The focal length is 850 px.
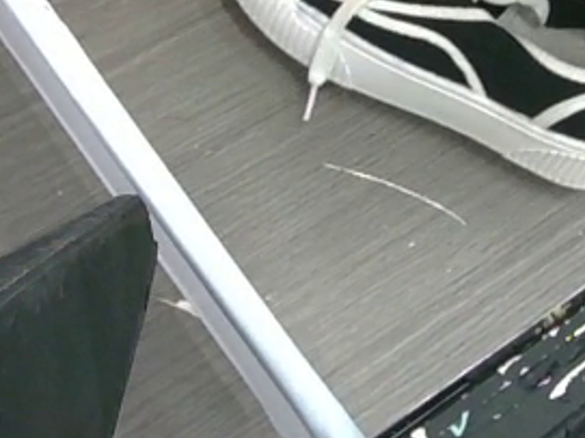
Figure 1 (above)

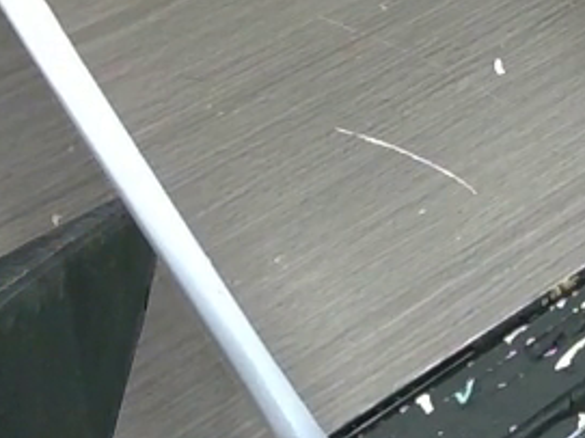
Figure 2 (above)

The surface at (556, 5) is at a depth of 45.5 cm.
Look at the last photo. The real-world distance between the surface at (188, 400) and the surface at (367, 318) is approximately 9.0 cm.
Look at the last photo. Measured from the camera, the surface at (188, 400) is 40.6 cm away.
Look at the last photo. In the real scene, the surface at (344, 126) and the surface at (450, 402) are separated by 14.6 cm, point to point.
